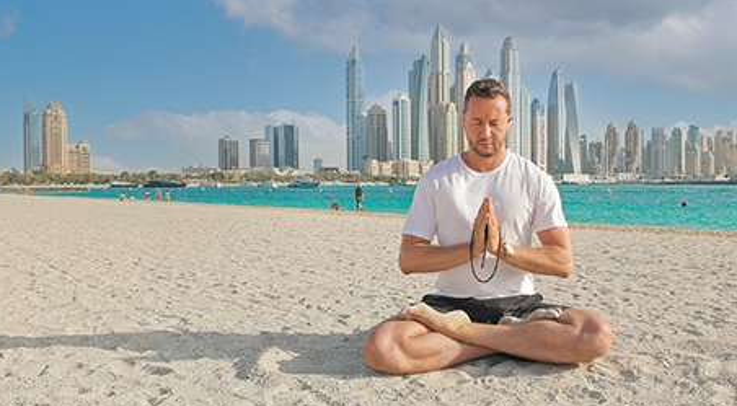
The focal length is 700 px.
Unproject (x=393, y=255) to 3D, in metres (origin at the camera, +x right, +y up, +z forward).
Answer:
(0.48, -0.93, 12.54)

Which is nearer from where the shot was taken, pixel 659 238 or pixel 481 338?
pixel 481 338

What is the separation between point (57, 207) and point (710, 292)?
34695 mm

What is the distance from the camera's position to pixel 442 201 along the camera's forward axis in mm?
3961

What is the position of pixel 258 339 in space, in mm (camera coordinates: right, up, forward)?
(-794, -1021, 5435)

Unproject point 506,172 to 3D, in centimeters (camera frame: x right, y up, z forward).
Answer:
(79, 18, 395)

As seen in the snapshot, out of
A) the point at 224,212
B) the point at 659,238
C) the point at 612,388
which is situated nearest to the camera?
the point at 612,388

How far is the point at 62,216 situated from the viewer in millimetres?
27815

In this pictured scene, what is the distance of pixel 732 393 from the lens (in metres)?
3.52

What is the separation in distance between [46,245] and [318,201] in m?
60.7

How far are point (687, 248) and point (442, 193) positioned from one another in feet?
33.6

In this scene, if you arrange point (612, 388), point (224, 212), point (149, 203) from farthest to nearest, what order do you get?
1. point (149, 203)
2. point (224, 212)
3. point (612, 388)

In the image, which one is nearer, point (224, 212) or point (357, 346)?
point (357, 346)

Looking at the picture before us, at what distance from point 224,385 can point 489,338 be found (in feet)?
5.03

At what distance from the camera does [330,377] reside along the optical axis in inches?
165

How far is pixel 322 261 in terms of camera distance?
1126cm

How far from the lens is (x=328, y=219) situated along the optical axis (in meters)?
25.6

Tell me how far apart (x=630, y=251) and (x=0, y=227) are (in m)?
16.7

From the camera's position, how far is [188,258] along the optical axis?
12.0 meters

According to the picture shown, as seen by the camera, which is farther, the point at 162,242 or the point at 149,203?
the point at 149,203

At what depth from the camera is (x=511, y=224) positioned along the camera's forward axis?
12.9ft

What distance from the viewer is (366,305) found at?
698cm

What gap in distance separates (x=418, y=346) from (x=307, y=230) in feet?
50.2
